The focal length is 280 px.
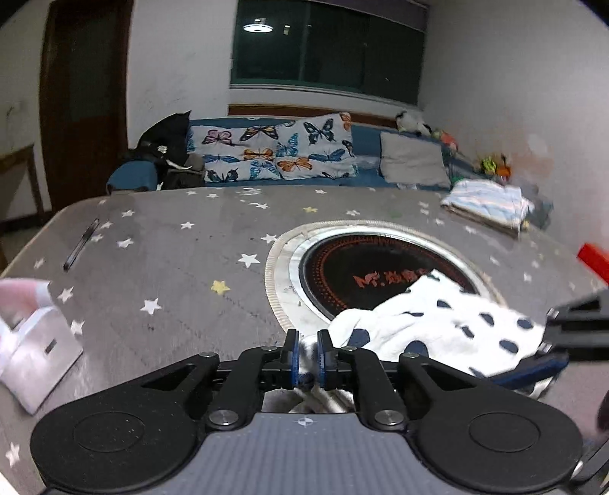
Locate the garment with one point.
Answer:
(437, 323)

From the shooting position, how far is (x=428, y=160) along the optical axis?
78.78 inches

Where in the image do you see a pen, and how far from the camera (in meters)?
(82, 244), 0.321 meters

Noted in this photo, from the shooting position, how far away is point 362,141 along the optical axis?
1.93m

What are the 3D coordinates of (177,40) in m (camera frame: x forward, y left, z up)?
(1.327, 0.891, 1.567)

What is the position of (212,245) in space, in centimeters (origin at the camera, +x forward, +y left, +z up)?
(35.3, 12.3, 2.8)

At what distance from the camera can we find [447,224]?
1.643 ft

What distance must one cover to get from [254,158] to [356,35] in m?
1.87

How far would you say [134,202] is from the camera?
46.4cm

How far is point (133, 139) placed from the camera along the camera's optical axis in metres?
1.64

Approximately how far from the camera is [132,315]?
23.3 centimetres

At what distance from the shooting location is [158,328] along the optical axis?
0.23 metres

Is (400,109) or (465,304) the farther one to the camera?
(400,109)

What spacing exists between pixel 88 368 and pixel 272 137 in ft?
5.92

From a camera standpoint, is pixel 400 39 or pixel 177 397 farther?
pixel 400 39

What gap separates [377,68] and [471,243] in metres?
2.79

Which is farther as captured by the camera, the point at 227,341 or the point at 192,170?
the point at 192,170

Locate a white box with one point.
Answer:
(38, 353)

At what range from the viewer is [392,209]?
523mm

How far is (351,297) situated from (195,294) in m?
0.16
